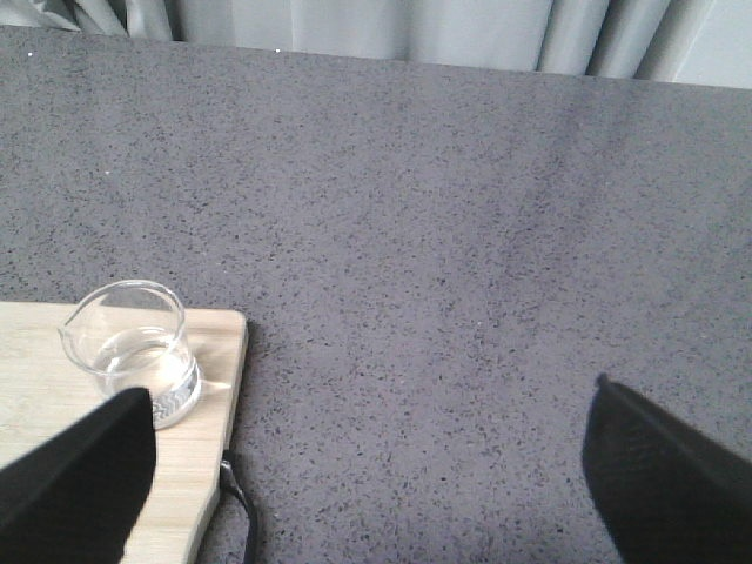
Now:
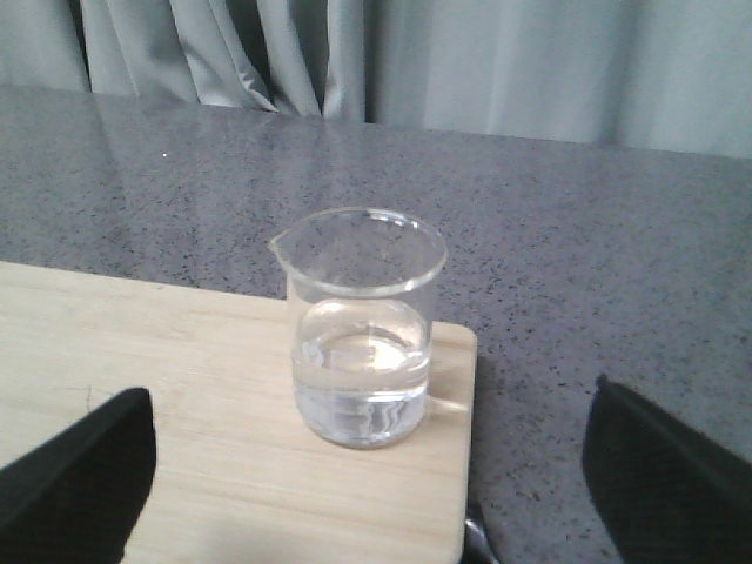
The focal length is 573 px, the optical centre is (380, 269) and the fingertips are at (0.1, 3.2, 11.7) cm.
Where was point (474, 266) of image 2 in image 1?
[262, 231]
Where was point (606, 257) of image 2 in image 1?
[367, 209]
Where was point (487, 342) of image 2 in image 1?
[262, 310]
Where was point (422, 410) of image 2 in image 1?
[198, 394]
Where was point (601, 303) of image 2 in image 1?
[352, 260]
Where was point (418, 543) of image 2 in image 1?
[189, 489]
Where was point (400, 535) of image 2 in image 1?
[178, 485]
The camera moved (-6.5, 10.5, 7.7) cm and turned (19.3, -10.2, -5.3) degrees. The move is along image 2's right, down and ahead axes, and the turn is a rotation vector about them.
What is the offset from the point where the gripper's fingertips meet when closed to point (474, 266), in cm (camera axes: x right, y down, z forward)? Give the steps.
Same point in image 1: (262, 231)
Lens distortion: small
Corrected for the turn = (262, 231) rotated by (-19.3, 10.2, 5.3) degrees = (359, 421)
Shift in y = 421 - 266 = 155 px
Pixels from centre = 421 - 269 = 152 px
Depth = (focal length * move down - pixels from centre * move ahead) / shift = (573 * 10.5 - 152 * 7.7) / 155 = (6016.5 - 1170.4) / 155 = 4846.1 / 155 = 31.3 cm
Right of the camera = (x - centre x) * depth / focal length = (474 - 380) * 31.3 / 573 = 5.1 cm
Down from the camera = (y - centre y) * depth / focal length = (266 - 269) * 31.3 / 573 = -0.2 cm
Offset = (right, down, depth) - fingertips = (5.1, -0.2, 31.3) - (0.1, 3.2, 11.7) = (5.0, -3.4, 19.6) cm
Between the fingers? no
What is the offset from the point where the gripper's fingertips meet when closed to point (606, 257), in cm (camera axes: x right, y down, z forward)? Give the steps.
Same point in image 1: (367, 209)
Lens distortion: small
Corrected for the turn = (367, 209) rotated by (-19.3, 10.2, 5.3) degrees = (468, 409)
Shift in y = 409 - 257 = 152 px
Pixels from centre = 409 - 269 = 140 px
Depth = (focal length * move down - pixels from centre * move ahead) / shift = (573 * 10.5 - 140 * 7.7) / 152 = (6016.5 - 1078) / 152 = 4938.5 / 152 = 32.5 cm
Right of the camera = (x - centre x) * depth / focal length = (606 - 380) * 32.5 / 573 = 12.8 cm
Down from the camera = (y - centre y) * depth / focal length = (257 - 269) * 32.5 / 573 = -0.7 cm
Offset = (right, down, depth) - fingertips = (12.8, -0.7, 32.5) - (0.1, 3.2, 11.7) = (12.7, -3.9, 20.8) cm
Between the fingers? no
